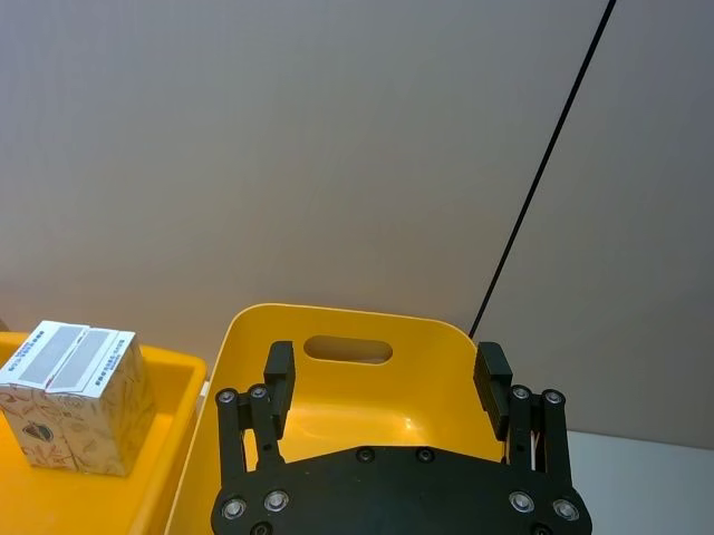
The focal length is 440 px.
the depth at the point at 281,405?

14.6 centimeters

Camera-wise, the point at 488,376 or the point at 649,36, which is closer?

the point at 488,376

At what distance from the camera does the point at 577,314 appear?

37.8 centimeters

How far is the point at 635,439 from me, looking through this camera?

47.1 centimeters

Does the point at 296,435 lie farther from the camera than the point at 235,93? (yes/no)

yes

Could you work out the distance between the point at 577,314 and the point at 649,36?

21.7 centimeters

